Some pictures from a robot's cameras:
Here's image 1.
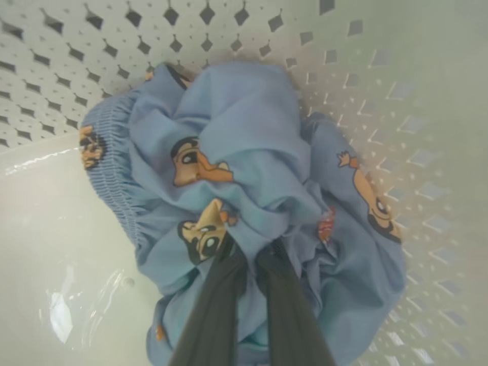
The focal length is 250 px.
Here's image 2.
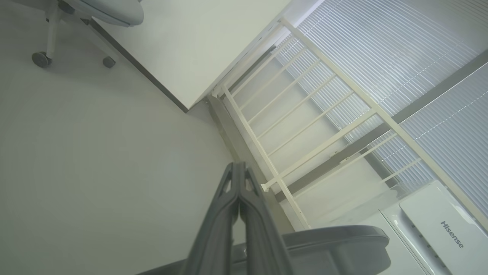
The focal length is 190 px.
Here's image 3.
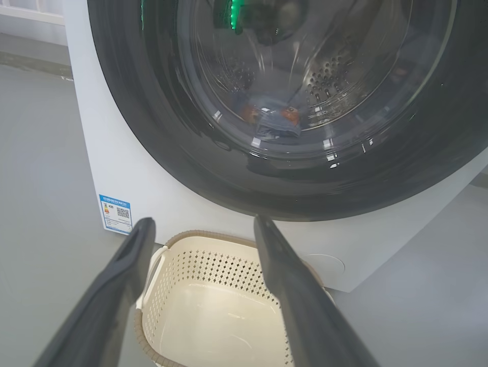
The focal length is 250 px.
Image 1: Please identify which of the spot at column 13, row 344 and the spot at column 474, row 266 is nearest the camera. the spot at column 13, row 344
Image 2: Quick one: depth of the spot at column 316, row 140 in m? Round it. 1.10m
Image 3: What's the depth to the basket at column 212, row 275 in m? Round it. 0.51m
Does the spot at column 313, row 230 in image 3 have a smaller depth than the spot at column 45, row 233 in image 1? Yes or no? no
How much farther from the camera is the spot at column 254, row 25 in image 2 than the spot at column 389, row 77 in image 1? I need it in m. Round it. 0.92m
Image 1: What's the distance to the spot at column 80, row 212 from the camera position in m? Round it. 0.15m
